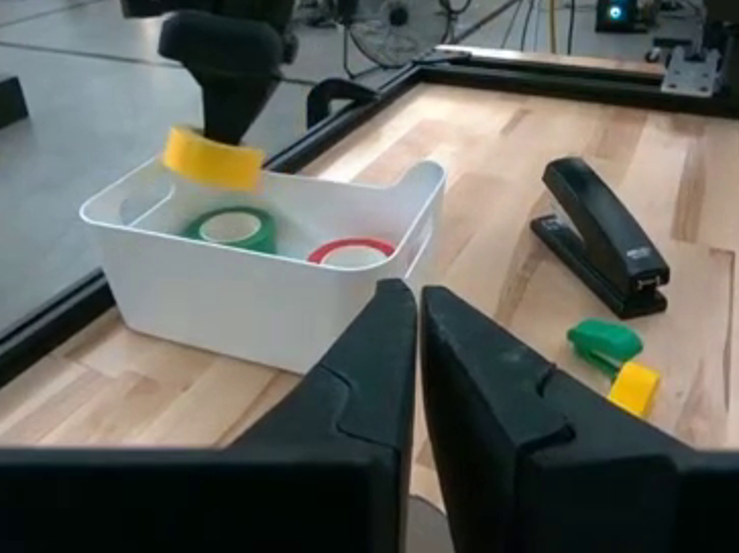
Along its longest axis, how long is the black stapler at pixel (x=597, y=238) (inches)? -> 4.9
the black stapler at pixel (x=597, y=238) how wide
Measure in inches. -> 2.1
How far do you reckon the yellow tape roll at pixel (x=220, y=163) is from the white bin at pixel (x=257, y=305) (inches)? -> 4.5
